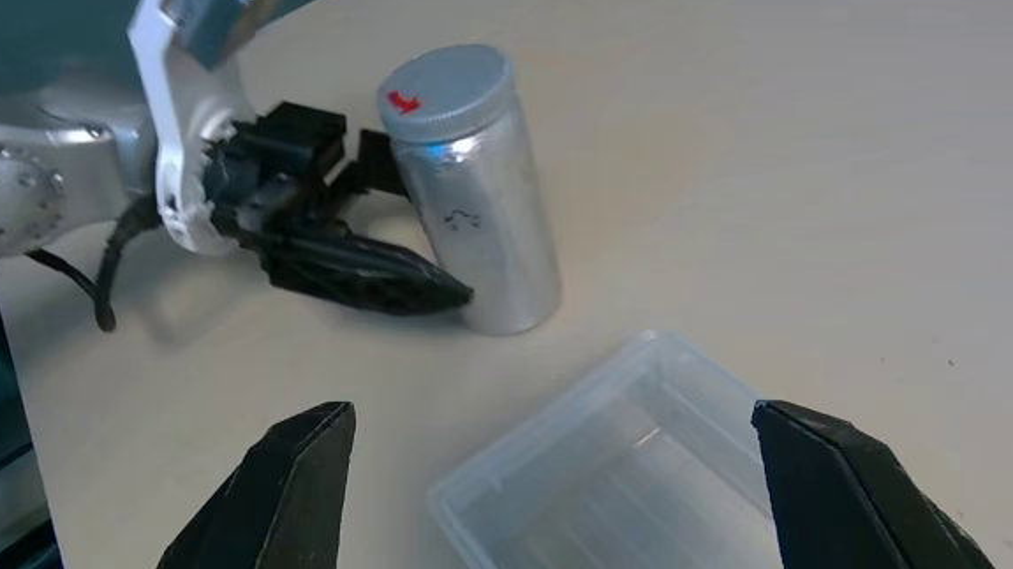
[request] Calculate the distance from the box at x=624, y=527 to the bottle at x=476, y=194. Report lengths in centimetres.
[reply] About 13.1 cm apart.
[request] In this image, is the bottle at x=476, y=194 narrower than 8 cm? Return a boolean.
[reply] True
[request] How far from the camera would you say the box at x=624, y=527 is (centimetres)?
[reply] I'd estimate 24.1 cm.
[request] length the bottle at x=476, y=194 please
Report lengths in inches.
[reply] 4.6 in end to end.
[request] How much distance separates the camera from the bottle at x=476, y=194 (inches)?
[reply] It's roughly 10.1 in from the lens.
